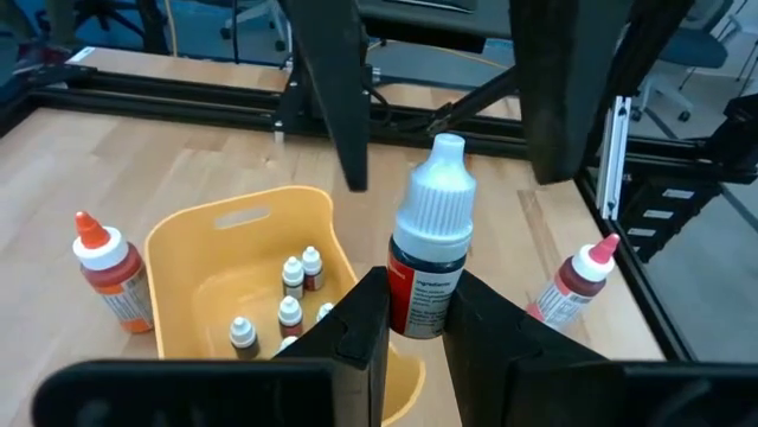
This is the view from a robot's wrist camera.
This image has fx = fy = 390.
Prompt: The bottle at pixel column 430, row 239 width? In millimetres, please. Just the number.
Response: 17

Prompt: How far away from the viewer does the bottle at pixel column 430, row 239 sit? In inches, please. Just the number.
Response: 3.2

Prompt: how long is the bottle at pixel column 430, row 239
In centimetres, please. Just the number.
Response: 4.8

